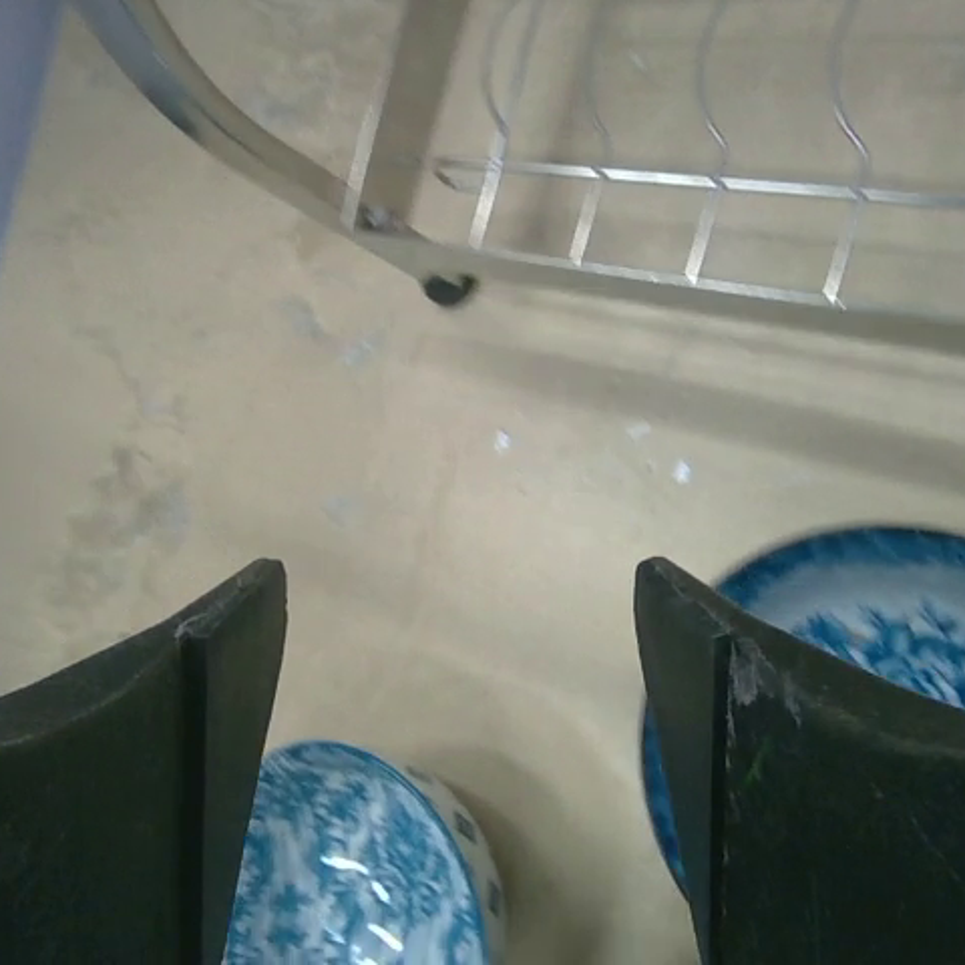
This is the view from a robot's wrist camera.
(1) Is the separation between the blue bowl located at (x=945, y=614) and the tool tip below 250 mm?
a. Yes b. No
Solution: a
